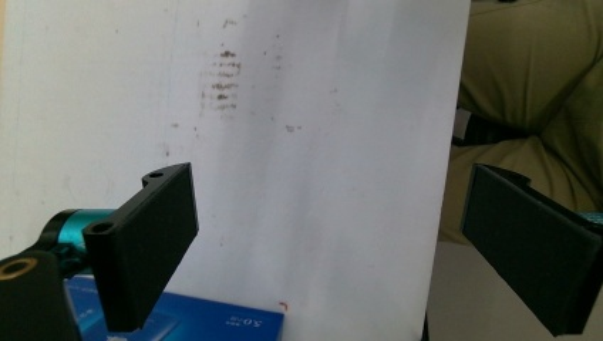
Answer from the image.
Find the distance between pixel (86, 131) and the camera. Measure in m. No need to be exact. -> Close to 0.34 meters.
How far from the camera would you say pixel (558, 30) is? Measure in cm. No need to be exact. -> Somewhere near 39 centimeters.
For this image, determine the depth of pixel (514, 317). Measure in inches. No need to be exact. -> Pixel (514, 317) sits about 35 inches away.
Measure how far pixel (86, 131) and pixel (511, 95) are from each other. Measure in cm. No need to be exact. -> Roughly 55 centimeters.
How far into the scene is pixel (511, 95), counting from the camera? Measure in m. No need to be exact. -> Roughly 0.43 meters.
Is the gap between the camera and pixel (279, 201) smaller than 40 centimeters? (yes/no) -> yes
